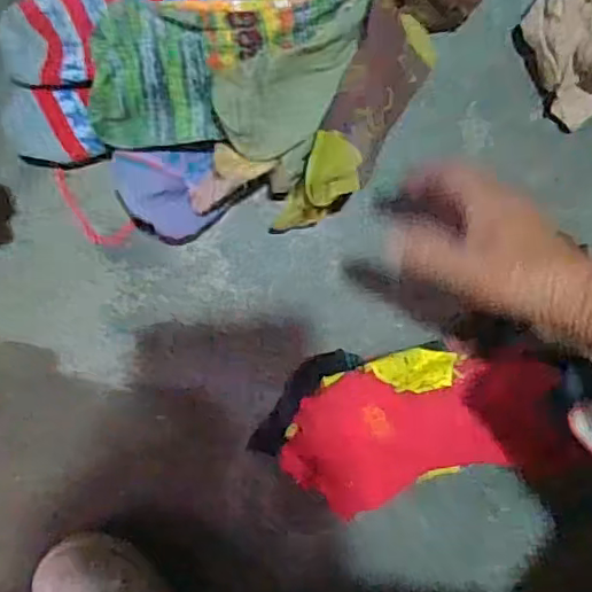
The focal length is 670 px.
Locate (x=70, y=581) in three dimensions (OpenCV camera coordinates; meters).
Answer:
(-0.148, 0.186, 0.465)

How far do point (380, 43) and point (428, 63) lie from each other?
58 millimetres

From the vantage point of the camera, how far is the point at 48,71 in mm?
458

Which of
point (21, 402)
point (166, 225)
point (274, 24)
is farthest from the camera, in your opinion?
point (21, 402)

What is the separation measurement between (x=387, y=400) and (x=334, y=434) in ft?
0.14

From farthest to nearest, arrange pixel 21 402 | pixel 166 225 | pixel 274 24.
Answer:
pixel 21 402, pixel 166 225, pixel 274 24

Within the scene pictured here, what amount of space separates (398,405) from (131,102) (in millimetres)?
264

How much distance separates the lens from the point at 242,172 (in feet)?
1.37

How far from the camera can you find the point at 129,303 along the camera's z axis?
49.6 cm

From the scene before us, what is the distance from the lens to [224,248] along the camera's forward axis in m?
0.49

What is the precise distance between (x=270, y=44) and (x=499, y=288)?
19.8cm

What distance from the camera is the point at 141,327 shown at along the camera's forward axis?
19.63 inches

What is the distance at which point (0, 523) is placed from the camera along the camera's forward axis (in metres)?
0.50

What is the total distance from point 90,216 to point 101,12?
0.467 feet

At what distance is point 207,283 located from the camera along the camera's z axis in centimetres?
49.6

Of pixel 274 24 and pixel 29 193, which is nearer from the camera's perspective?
pixel 274 24

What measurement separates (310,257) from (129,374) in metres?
0.16

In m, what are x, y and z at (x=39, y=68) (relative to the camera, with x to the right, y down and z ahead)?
(-0.177, -0.158, 0.460)

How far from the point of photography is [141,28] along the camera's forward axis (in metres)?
0.41

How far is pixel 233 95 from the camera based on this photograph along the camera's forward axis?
0.40 metres

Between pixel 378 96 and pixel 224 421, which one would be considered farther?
pixel 224 421

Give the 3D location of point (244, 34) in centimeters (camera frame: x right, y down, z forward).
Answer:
(-3.1, -15.6, 39.3)
